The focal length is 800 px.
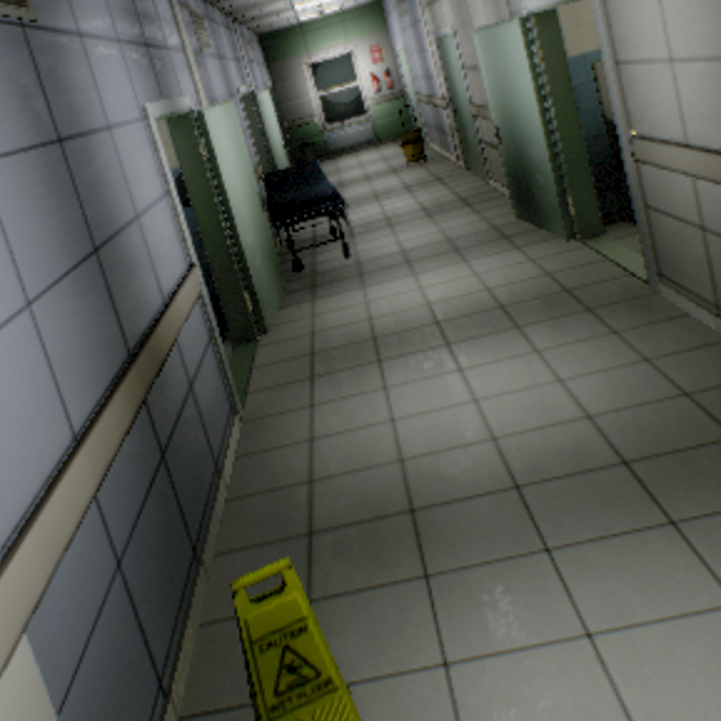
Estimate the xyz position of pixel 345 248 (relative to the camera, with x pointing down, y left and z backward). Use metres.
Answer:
(-1.31, 0.20, -8.90)

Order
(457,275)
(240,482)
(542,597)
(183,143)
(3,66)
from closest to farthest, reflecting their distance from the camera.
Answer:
(3,66), (542,597), (240,482), (183,143), (457,275)

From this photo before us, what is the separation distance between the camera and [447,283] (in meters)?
7.20

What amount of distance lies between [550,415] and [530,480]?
634 millimetres

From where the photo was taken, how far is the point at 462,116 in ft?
37.5

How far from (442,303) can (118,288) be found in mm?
3684

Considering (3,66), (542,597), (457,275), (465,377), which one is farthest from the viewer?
(457,275)

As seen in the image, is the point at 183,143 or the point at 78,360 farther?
the point at 183,143

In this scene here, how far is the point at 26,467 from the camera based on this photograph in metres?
2.30

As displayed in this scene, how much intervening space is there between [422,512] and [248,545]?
860mm

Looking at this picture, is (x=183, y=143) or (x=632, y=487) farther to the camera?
(x=183, y=143)

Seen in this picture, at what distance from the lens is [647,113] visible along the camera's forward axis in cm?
496

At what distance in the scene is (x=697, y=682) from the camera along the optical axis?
278 cm

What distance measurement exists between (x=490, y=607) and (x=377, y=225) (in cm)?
746

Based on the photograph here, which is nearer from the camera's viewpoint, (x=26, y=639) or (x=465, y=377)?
(x=26, y=639)

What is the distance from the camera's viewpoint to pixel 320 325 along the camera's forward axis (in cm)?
696

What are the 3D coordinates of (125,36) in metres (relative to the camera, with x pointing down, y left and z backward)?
(-2.05, 1.48, -4.65)

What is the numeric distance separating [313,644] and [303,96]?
17247 mm

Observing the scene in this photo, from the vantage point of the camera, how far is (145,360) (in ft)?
11.5

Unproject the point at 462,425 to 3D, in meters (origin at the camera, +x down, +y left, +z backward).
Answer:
(0.32, -0.54, -4.67)

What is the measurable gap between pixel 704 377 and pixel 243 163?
4.60 m

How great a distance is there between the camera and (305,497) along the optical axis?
171 inches

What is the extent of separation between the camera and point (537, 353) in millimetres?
5335
